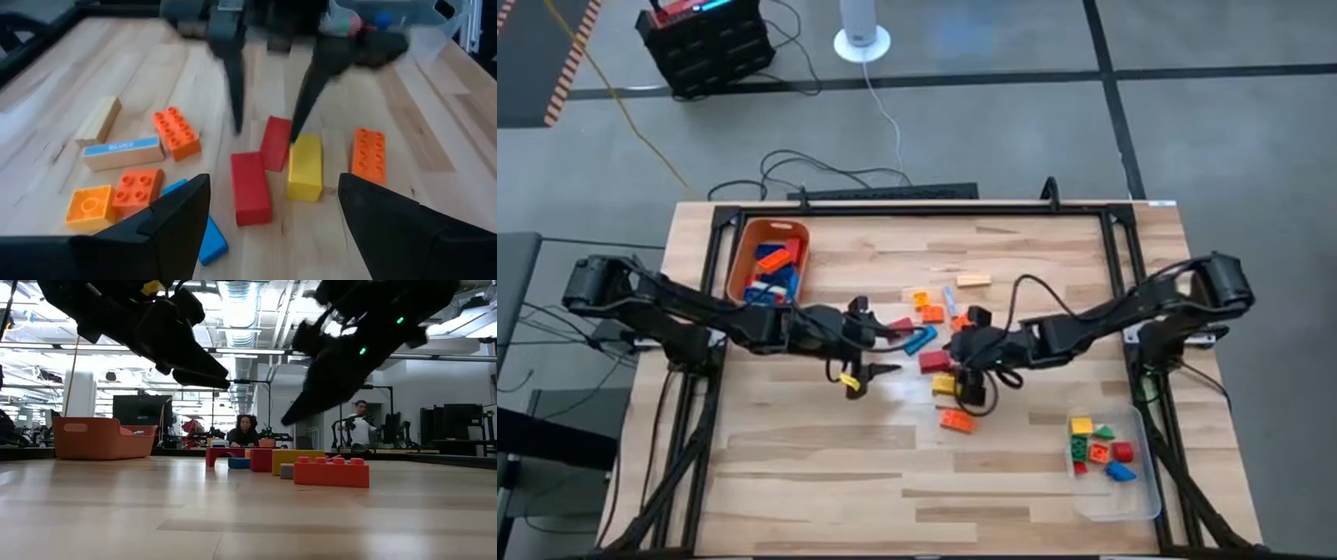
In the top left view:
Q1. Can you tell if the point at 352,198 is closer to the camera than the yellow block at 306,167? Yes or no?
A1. Yes

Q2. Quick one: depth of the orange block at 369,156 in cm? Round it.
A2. 25

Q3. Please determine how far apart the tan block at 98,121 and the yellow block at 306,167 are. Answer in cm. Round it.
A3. 24

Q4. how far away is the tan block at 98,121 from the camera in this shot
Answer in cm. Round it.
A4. 29

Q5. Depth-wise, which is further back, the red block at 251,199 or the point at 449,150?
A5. point at 449,150

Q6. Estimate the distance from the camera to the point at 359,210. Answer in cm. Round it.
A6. 9

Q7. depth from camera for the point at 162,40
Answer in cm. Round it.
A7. 45

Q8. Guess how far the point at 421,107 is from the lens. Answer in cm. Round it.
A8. 33

